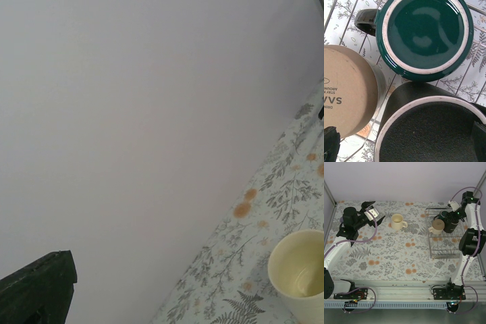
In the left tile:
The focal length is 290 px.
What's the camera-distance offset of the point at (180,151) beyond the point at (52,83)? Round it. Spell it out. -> eleven centimetres
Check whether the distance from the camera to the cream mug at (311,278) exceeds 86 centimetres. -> no
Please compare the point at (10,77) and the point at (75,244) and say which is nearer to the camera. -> the point at (10,77)
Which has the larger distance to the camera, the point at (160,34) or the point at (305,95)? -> the point at (305,95)
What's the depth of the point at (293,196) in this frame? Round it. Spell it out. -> fifty centimetres
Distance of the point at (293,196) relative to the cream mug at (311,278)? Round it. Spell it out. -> seventeen centimetres
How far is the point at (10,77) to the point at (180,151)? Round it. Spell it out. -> twenty-seven centimetres
